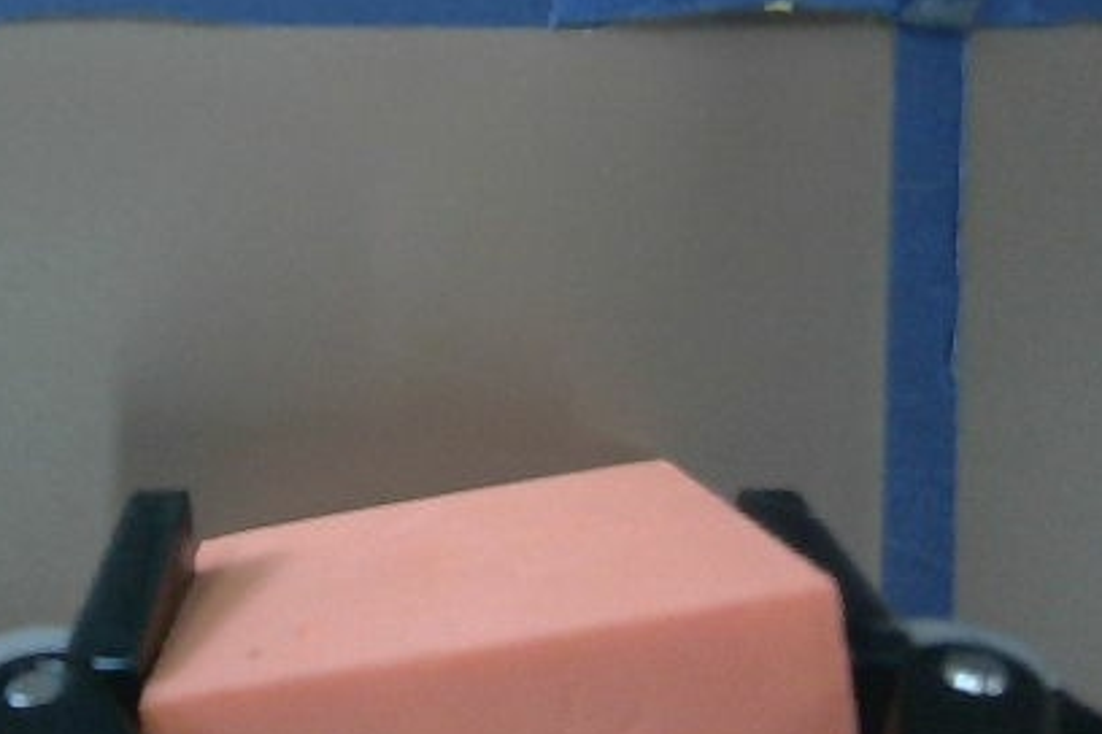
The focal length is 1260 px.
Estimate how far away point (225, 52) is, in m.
0.165
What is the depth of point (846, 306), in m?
0.168
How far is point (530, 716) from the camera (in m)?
0.110
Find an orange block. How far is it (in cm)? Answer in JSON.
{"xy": [565, 686], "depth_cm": 11.0}
